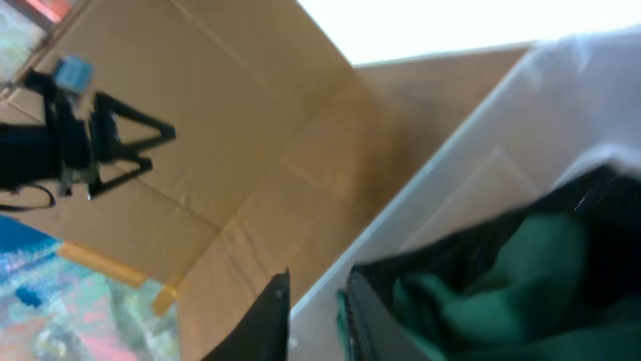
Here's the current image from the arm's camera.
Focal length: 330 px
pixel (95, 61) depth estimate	28.3 in.
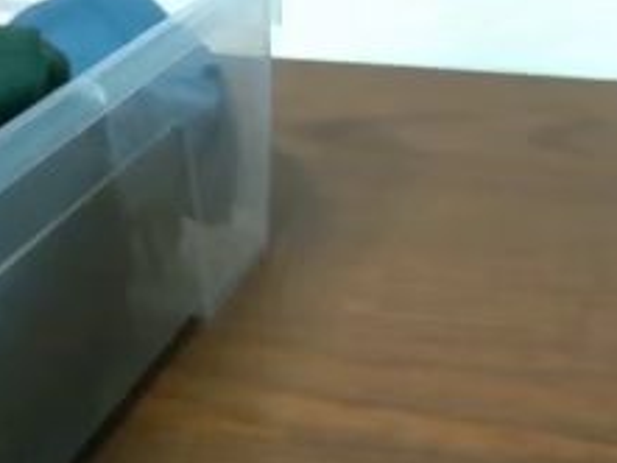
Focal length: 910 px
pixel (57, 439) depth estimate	12.2 in.
